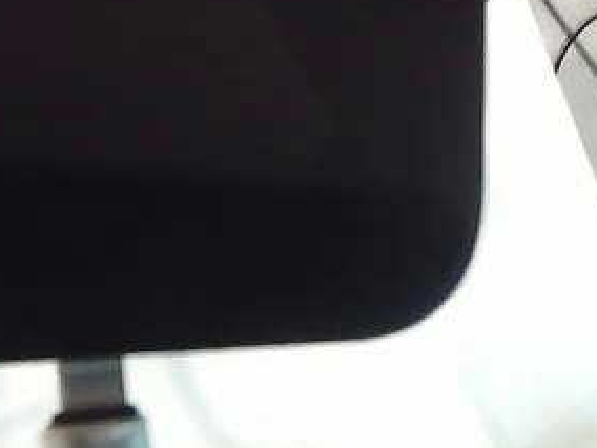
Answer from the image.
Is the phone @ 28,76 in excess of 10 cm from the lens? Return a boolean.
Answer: False
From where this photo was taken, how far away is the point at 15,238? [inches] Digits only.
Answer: 2.5
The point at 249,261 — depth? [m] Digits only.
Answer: 0.074
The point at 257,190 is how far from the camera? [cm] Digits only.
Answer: 7.3
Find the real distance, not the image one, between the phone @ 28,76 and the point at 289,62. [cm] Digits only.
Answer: 2.0
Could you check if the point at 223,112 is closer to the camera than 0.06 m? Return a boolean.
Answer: False
